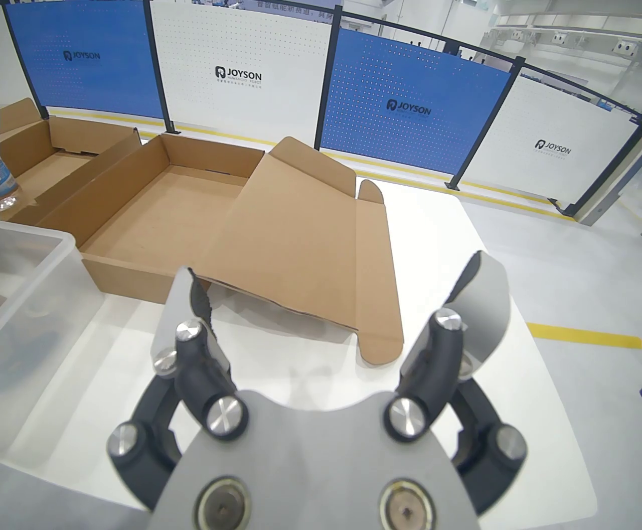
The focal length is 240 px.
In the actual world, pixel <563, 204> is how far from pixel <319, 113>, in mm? approx. 2798 millimeters
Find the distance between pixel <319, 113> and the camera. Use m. approx. 2.153 meters
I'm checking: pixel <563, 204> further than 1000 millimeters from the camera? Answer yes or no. yes
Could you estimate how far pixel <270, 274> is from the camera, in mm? approx. 288 millimeters
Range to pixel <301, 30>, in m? approx. 1.748 meters
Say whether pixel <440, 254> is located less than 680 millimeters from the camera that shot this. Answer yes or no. yes
